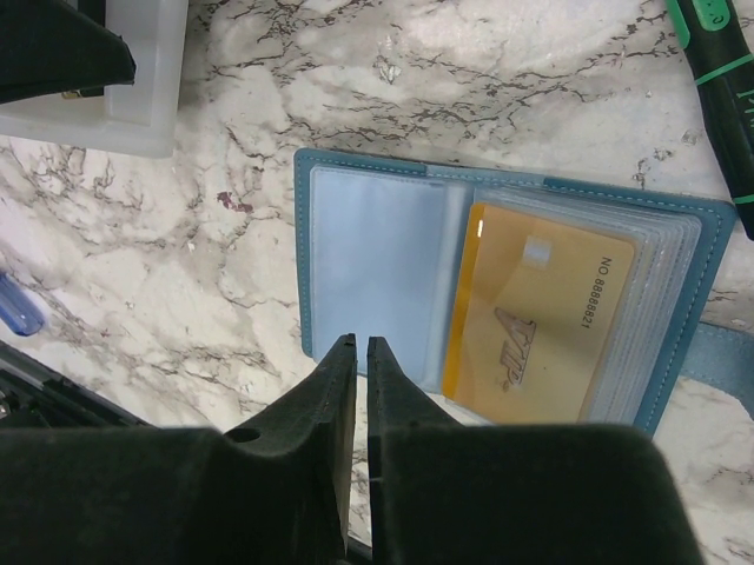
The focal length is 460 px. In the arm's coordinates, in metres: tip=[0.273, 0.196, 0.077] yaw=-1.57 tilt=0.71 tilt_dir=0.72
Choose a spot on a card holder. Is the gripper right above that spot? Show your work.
Card holder: at (383, 224)
Going straight down, the gripper lands at: (424, 297)
Error right in the image ≈ -0.015 m
Error up in the image ≈ 0.030 m
Image right, in the arm's axes = (cos(yaw), sin(yaw)) = (cos(-1.57), sin(-1.57)) = (0.001, -1.000)
Image up, in the arm's axes = (-sin(yaw), cos(yaw)) = (1.000, 0.001)
Move = error right × image right + error up × image up = -0.015 × (0.001, -1.000) + 0.030 × (1.000, 0.001) = (0.030, 0.015) m
Target = tip + move = (0.273, 0.196) + (0.030, 0.015) = (0.303, 0.211) m
Length of the move = √(0.030² + 0.015²) = 0.034 m
Lined up (within 0.02 m)? 0.034 ≥ 0.02, so no
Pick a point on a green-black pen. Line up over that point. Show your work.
Green-black pen: at (708, 30)
Going straight down, the gripper lands at: (424, 297)
Error right in the image ≈ 0.080 m
Error up in the image ≈ 0.090 m
Image right, in the arm's axes = (cos(yaw), sin(yaw)) = (cos(-1.57), sin(-1.57)) = (0.001, -1.000)
Image up, in the arm's axes = (-sin(yaw), cos(yaw)) = (1.000, 0.001)
Move = error right × image right + error up × image up = 0.080 × (0.001, -1.000) + 0.090 × (1.000, 0.001) = (0.090, -0.080) m
Target = tip + move = (0.273, 0.196) + (0.090, -0.080) = (0.363, 0.116) m
Length of the move = √(0.090² + (-0.080)²) = 0.120 m
Lined up before the move (within 0.02 m)? 0.120 ≥ 0.02, so no
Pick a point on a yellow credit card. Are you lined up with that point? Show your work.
Yellow credit card: at (540, 281)
Going straight down, the gripper lands at: (424, 297)
Error right in the image ≈ 0.046 m
Error up in the image ≈ 0.017 m
Image right, in the arm's axes = (cos(yaw), sin(yaw)) = (cos(-1.57), sin(-1.57)) = (0.001, -1.000)
Image up, in the arm's axes = (-sin(yaw), cos(yaw)) = (1.000, 0.001)
Move = error right × image right + error up × image up = 0.046 × (0.001, -1.000) + 0.017 × (1.000, 0.001) = (0.017, -0.046) m
Target = tip + move = (0.273, 0.196) + (0.017, -0.046) = (0.290, 0.150) m
Length of the move = √(0.017² + (-0.046)²) = 0.049 m
Lined up (within 0.02 m)? 0.049 ≥ 0.02, so no
